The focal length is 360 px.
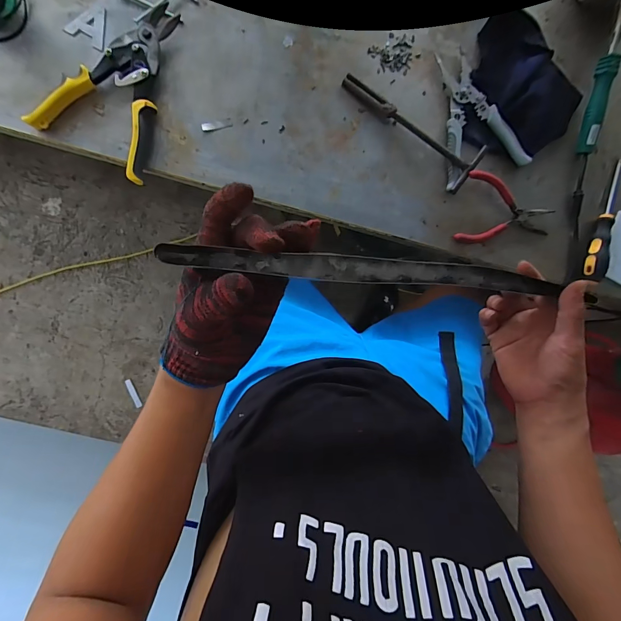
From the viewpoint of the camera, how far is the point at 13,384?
3.861 ft

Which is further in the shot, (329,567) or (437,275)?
(437,275)

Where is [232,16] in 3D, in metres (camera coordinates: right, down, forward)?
(-0.109, -0.411, 0.500)

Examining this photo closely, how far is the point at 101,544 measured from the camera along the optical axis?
0.915ft

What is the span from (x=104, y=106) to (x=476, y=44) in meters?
0.537

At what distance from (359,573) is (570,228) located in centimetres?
56.2

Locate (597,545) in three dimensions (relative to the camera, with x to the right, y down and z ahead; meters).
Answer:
(0.270, 0.221, 0.337)

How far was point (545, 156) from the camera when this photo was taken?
1.765 ft

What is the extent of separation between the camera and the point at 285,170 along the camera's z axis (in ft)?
1.666

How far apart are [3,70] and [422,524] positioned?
72.3cm

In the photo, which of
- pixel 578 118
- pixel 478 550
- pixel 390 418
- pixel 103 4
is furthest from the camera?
pixel 578 118

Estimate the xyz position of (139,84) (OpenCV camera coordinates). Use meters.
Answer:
(-0.227, -0.299, 0.474)

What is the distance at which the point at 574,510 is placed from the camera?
1.149 feet

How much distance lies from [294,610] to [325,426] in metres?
0.174

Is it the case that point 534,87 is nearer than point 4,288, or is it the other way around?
point 534,87

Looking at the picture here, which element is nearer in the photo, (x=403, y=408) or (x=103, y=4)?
(x=403, y=408)

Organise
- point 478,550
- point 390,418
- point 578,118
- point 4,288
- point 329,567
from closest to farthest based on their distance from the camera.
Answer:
point 329,567
point 478,550
point 390,418
point 578,118
point 4,288

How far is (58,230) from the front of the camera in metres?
1.179

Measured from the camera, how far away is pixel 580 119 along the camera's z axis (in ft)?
1.730

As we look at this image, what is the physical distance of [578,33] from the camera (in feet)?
1.766

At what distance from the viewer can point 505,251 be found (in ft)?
1.791

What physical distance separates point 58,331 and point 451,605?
4.373ft

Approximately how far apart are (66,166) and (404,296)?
1211 mm
